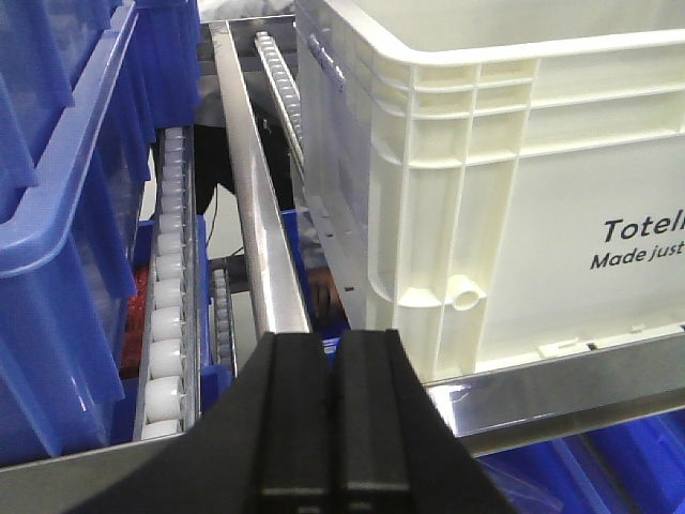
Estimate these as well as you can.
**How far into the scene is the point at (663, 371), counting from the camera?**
37.0 centimeters

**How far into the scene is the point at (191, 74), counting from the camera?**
67.5 centimeters

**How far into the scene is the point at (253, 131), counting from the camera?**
61.6 centimeters

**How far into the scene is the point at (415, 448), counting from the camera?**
7.9 centimeters

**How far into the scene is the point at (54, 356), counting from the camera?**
26.2 centimeters

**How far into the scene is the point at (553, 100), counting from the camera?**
24.2 centimeters

